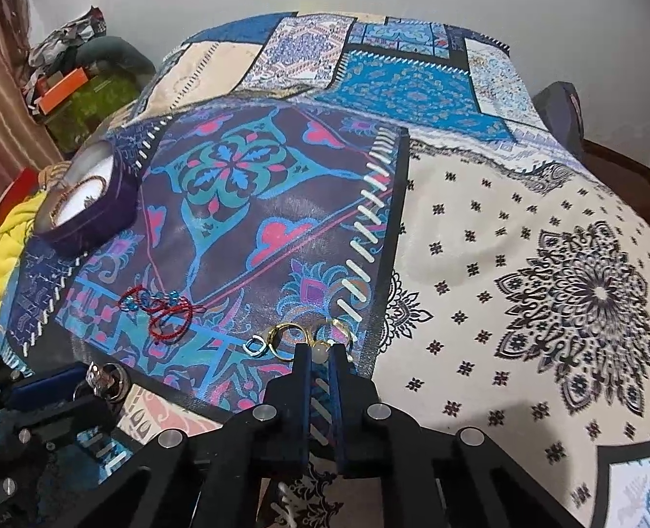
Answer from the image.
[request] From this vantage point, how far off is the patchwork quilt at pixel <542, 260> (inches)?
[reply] 4.8 in
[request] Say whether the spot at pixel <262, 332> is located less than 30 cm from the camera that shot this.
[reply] yes
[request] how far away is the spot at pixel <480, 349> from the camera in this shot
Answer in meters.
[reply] 0.110 m
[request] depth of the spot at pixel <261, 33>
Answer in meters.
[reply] 0.500 m
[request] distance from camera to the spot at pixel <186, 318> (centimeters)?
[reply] 14.6 cm
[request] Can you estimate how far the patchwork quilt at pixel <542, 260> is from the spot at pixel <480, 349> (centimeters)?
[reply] 5.9 cm
